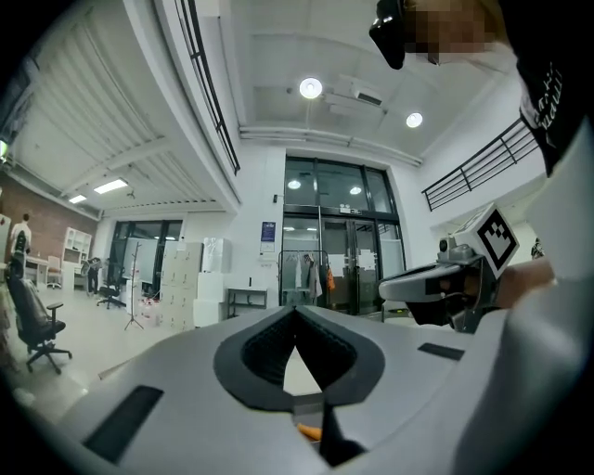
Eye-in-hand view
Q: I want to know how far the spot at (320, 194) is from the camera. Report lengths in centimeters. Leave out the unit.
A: 370
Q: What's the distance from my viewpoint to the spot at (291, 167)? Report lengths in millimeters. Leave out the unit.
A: 3827
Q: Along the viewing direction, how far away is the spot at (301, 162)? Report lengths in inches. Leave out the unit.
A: 154
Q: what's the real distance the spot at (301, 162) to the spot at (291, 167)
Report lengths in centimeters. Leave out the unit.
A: 36
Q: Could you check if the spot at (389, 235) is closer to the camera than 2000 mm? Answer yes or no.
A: no
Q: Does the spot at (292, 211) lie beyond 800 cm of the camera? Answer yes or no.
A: no
